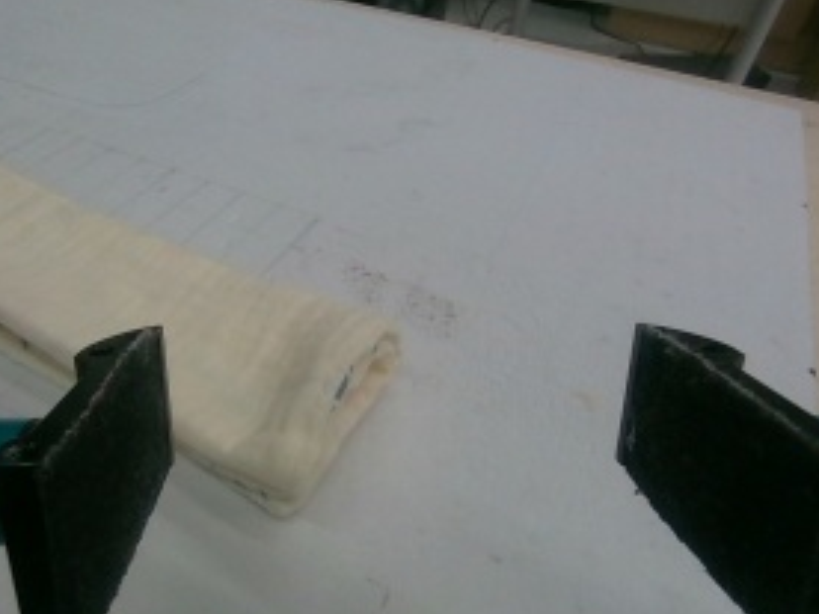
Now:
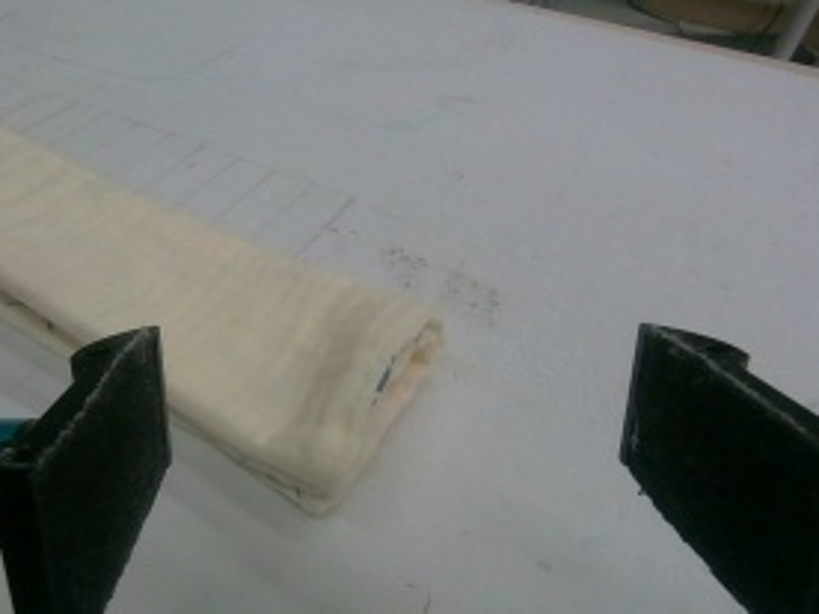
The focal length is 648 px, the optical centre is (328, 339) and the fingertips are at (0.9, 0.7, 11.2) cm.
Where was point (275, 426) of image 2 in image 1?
[240, 434]
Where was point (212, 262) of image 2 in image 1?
[181, 281]
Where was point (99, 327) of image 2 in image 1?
[74, 344]
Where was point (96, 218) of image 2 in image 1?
[70, 240]
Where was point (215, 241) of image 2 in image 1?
[184, 261]
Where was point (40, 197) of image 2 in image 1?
[15, 221]
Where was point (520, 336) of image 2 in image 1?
[475, 346]
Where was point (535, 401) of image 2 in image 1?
[488, 406]
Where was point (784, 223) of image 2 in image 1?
[723, 236]
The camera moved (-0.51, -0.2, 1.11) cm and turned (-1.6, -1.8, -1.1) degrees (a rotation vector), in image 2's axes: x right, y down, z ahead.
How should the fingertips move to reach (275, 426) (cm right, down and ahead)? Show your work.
Match in image 1: (240, 434)
Lens distortion: small
With the camera's turn undone = (240, 434) rotated by (1.6, 1.8, 1.1) degrees = (259, 414)
Shift in x = 259 - 275 = -16 px
Pixels from centre = 259 - 328 = -69 px
Depth = (focal length * move right - pixels from centre * move ahead) / shift = (648 * (-0.51) - (-69) * 1.11) / (-16) = (-330.48 - (-76.59)) / (-16) = -253.89 / (-16) = 15.9 cm
Right of the camera = (x - centre x) * depth / focal length = (275 - 328) * 15.9 / 648 = -1.3 cm
Down from the camera = (y - centre y) * depth / focal length = (426 - 339) * 15.9 / 648 = 2.1 cm
From the fingertips = (right, down, depth) - fingertips = (-1.3, 2.1, 15.9) - (0.9, 0.7, 11.2) = (-2.2, 1.4, 4.7) cm
Between the fingers? no
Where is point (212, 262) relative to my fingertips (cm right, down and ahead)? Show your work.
Match in image 1: (181, 281)
Lens distortion: small
With the camera's turn undone = (181, 281) rotated by (1.6, 1.8, 1.1) degrees = (203, 261)
Shift in x = 203 - 212 = -9 px, too small to triangulate
Estimated depth: about 21.2 cm
Right of the camera = (x - centre x) * depth / focal length = (212 - 328) * 21.2 / 648 = -3.8 cm
Down from the camera = (y - centre y) * depth / focal length = (262 - 339) * 21.2 / 648 = -2.5 cm
From the fingertips = (right, down, depth) - fingertips = (-3.8, -2.5, 21.2) - (0.9, 0.7, 11.2) = (-4.7, -3.2, 10.0) cm
Between the fingers? no
